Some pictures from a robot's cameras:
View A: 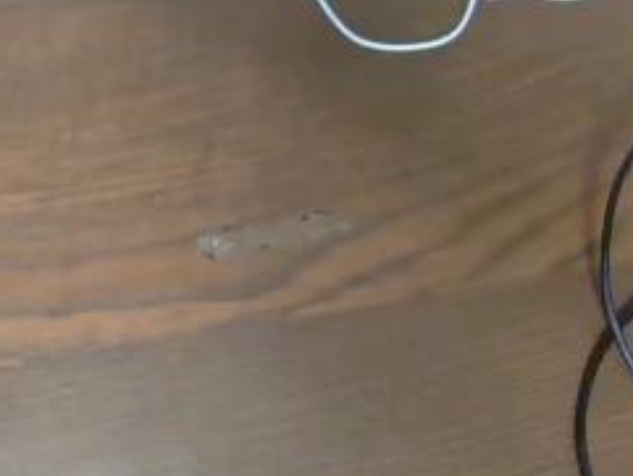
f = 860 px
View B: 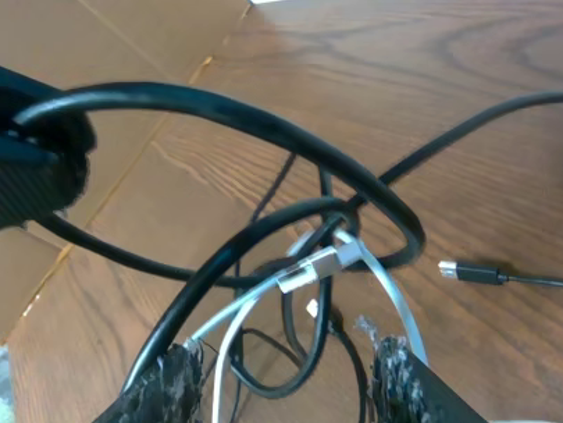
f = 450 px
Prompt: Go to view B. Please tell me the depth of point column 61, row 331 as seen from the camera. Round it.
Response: About 70 centimetres.

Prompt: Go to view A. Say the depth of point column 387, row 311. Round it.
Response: 46 centimetres.

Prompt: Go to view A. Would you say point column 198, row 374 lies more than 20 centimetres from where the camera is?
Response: Yes.

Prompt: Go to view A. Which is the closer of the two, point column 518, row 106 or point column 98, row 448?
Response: That would be point column 98, row 448.

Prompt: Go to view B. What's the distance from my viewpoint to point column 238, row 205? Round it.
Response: It's about 56 centimetres away.

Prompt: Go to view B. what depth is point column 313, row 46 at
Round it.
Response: It's roughly 65 centimetres from the lens.

